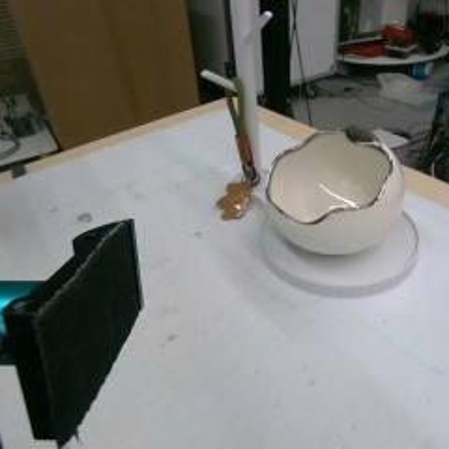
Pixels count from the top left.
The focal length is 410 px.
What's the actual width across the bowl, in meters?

about 0.125 m

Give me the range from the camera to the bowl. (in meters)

about 0.429 m

